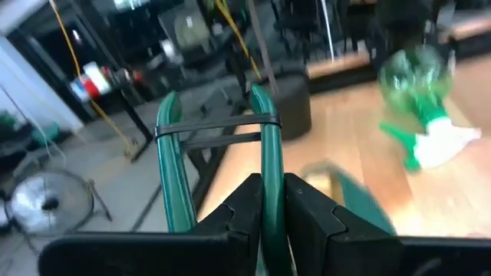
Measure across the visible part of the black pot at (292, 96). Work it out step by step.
Physical size ≈ 12.6 cm
Edges: (288, 72), (293, 139)
Size in pixels = sqrt((293 - 288)^2 + (139 - 72)^2) = 67 px
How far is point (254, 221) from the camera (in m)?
0.067
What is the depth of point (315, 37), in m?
3.081
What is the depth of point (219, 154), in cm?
47.5
